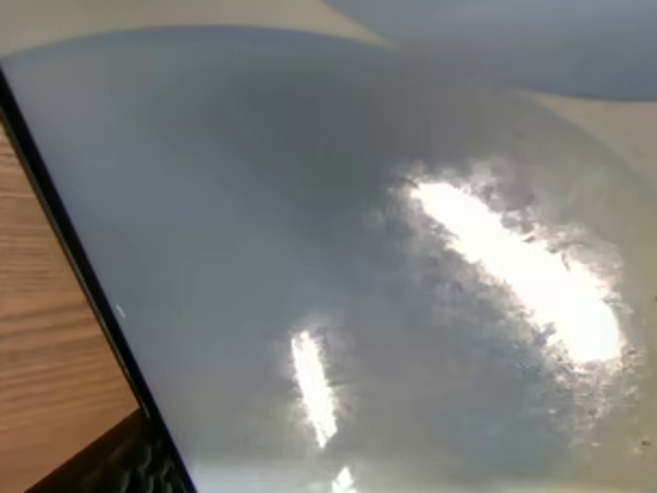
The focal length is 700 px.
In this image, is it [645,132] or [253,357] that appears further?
[253,357]

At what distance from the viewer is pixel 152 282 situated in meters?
0.074

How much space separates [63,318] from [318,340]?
0.229 metres

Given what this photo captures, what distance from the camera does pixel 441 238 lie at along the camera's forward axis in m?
0.068

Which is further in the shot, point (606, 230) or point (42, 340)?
point (42, 340)

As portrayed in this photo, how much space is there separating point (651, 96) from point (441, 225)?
23mm

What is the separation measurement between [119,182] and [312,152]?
0.018 metres

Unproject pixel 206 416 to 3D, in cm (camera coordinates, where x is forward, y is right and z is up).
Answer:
(8.9, -1.4, -2.0)

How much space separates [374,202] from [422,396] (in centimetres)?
2.9

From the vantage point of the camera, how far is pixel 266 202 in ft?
0.218

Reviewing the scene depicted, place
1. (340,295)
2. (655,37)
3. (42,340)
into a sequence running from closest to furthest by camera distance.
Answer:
(655,37), (340,295), (42,340)

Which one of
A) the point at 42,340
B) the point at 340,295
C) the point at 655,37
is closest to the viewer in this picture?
the point at 655,37

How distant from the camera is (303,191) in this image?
2.58 inches

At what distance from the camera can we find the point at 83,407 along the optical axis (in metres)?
0.333

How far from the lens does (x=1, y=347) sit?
281mm

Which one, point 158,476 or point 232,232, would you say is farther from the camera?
point 158,476

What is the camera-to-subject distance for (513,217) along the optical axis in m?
0.065

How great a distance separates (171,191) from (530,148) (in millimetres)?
33

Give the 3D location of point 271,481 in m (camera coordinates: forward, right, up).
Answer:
(0.097, -0.007, -0.031)

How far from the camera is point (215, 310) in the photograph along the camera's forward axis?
76 mm

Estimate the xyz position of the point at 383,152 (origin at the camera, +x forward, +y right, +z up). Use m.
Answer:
(0.062, 0.005, 0.008)

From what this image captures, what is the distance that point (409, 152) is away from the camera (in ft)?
0.203

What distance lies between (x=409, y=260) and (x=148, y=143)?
0.027 m
